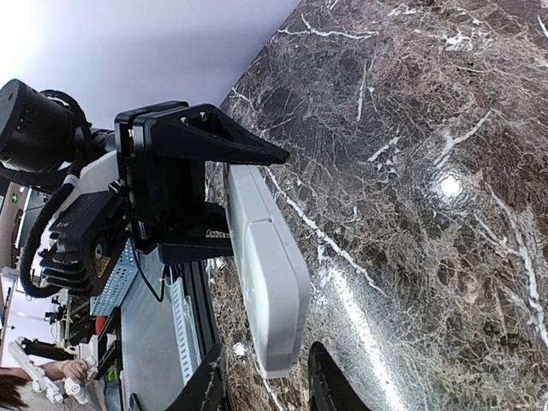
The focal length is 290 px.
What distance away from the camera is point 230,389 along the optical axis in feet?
1.078

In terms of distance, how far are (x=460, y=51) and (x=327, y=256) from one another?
24.9 centimetres

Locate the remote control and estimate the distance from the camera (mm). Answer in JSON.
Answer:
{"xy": [266, 273], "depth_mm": 87}

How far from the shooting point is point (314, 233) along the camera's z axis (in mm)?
307

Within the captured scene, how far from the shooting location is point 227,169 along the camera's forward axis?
170 millimetres

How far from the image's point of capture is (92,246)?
0.377 feet

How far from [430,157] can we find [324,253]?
137 millimetres

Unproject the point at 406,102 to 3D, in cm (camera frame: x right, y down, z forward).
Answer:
(14.0, -10.4, 25.8)

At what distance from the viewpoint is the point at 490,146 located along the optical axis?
0.183 m

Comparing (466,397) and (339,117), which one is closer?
(466,397)

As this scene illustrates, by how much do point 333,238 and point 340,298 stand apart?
6.0 centimetres

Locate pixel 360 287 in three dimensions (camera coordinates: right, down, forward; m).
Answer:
(0.083, 0.072, 0.245)

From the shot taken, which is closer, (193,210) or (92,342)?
(193,210)

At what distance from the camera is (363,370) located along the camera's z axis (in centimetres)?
21.3

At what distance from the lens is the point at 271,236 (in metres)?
0.101

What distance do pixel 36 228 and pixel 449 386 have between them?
10.61 inches

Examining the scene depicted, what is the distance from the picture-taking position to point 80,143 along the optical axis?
0.188 metres

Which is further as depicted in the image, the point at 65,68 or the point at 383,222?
the point at 65,68
